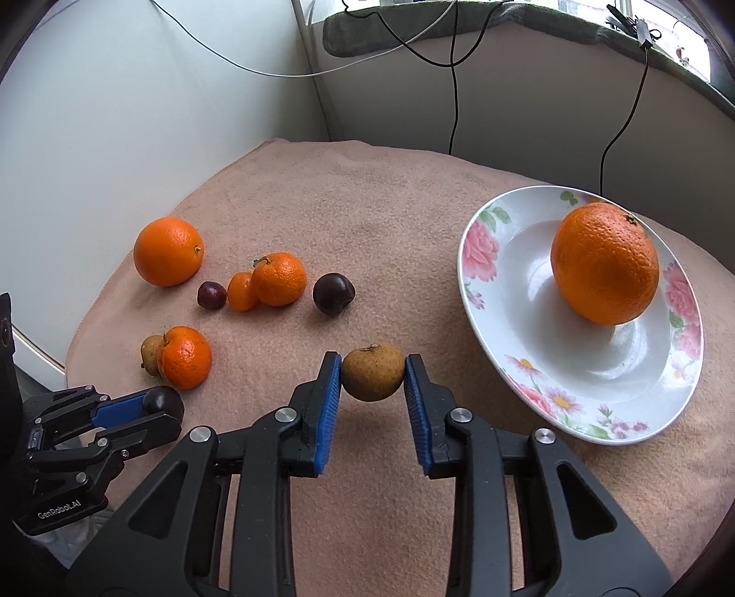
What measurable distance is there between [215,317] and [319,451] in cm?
16.0

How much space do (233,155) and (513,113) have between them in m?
0.413

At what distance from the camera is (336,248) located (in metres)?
0.213

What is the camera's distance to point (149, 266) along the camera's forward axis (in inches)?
7.62

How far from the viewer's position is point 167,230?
19.8cm

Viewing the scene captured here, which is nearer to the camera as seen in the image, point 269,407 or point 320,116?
point 269,407

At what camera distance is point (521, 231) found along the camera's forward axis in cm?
16.8

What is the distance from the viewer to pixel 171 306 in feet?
0.678

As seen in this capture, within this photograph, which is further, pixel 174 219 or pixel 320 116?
pixel 320 116

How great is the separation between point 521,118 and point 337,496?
439 mm

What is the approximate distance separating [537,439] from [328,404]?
2.65 inches

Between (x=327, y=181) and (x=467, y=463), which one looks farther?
(x=327, y=181)

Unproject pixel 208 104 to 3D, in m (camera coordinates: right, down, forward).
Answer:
(-0.227, -0.262, 0.286)

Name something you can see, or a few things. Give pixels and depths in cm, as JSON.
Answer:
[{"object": "flowered white plate", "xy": [574, 363], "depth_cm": 12.0}, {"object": "brown round fruit", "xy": [373, 371], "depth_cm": 10.8}]

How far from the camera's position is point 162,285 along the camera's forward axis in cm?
21.2

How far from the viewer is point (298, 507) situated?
0.104 m

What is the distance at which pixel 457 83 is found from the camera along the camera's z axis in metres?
0.304

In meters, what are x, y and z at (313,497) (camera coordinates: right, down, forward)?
(-0.027, 0.099, 0.107)
